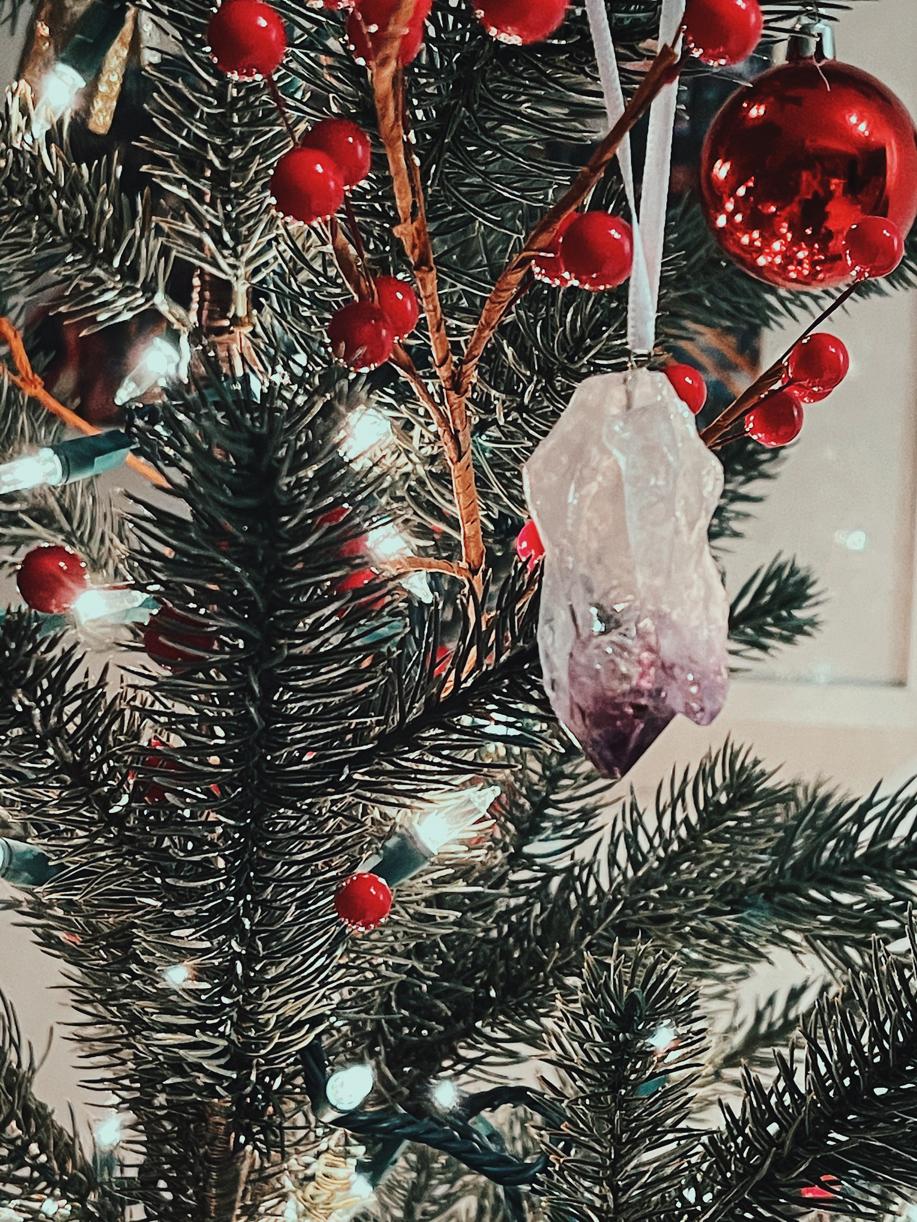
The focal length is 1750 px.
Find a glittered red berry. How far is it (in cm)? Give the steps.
Position in the image: (307, 185)
Endpoints: (284, 154), (330, 215)
Span in the image = sqrt((330 - 284)**2 + (215 - 154)**2) = 76 px
Actual span ~ 1.1 cm
Depth = focal length * actual span / span in the image = 1750 * 1.1 / 76 = 25.3 cm
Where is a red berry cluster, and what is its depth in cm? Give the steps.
Position in the image: (798, 389)
Endpoints: (757, 440), (838, 338)
Span in the image = sqrt((838 - 757)**2 + (440 - 338)**2) = 130 px
Actual span ~ 2.4 cm
Depth = focal length * actual span / span in the image = 1750 * 2.4 / 130 = 32.3 cm
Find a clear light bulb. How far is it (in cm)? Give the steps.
Position in the image: (455, 816)
Endpoints: (421, 841), (499, 786)
Span in the image = sqrt((499 - 421)**2 + (841 - 786)**2) = 95 px
Actual span ~ 1.8 cm
Depth = focal length * actual span / span in the image = 1750 * 1.8 / 95 = 33.2 cm
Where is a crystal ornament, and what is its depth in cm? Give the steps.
Position in the image: (626, 567)
Endpoints: (623, 376), (633, 761)
Span in the image = sqrt((633 - 623)**2 + (761 - 376)**2) = 385 px
Actual span ~ 5.6 cm
Depth = focal length * actual span / span in the image = 1750 * 5.6 / 385 = 25.5 cm
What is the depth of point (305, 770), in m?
0.27
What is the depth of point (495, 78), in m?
0.30
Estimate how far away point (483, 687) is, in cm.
26.9
